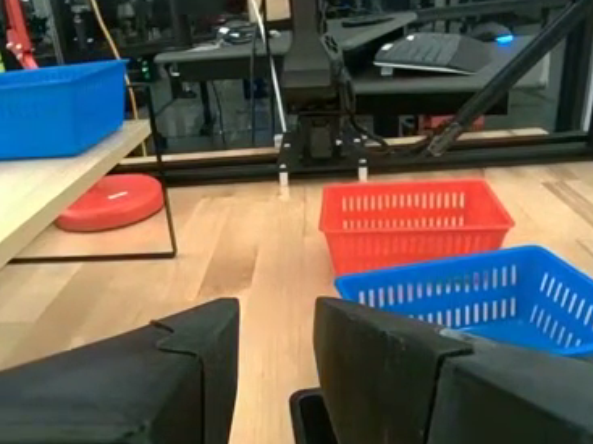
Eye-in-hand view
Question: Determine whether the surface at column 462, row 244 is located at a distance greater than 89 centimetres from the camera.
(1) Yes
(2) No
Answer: 2

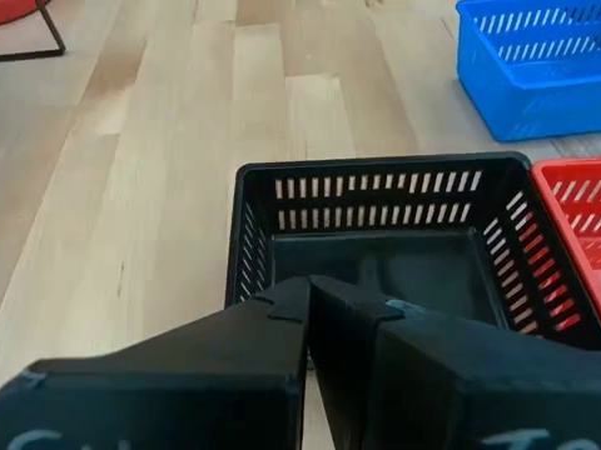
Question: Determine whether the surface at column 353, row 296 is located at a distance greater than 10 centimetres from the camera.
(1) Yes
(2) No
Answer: 2

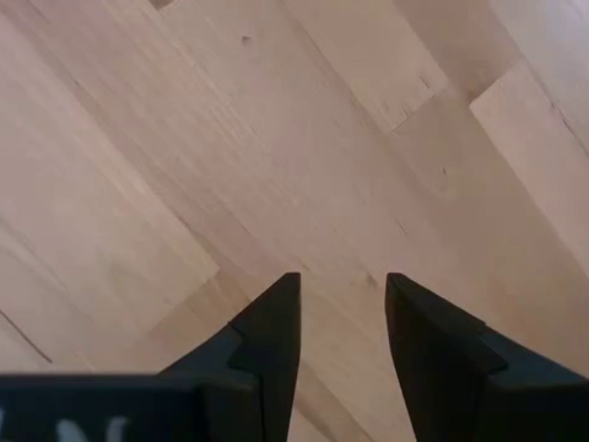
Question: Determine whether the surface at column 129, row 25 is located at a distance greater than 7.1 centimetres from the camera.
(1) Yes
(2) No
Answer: 1

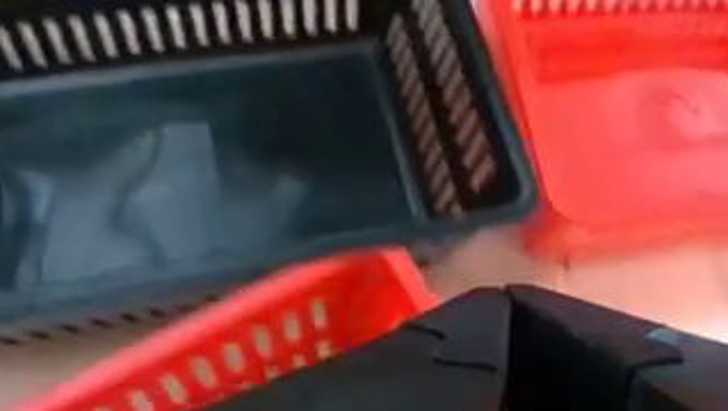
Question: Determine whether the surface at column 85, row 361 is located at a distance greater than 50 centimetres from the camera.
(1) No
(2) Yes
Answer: 1

